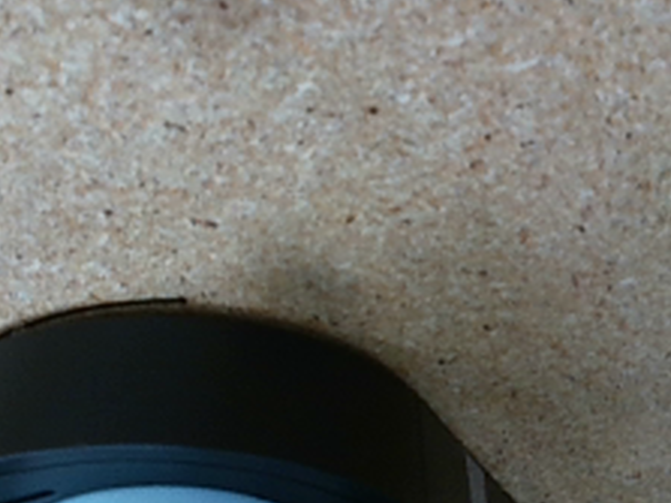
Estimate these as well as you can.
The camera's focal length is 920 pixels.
Pixel (200,402) lies at roughly 15.6 cm from the camera.
Of pixel (398,67) and pixel (612,362), the more remote from the camera is pixel (612,362).
Measured from the camera, the closer of pixel (594,317) and pixel (166,155) is pixel (166,155).
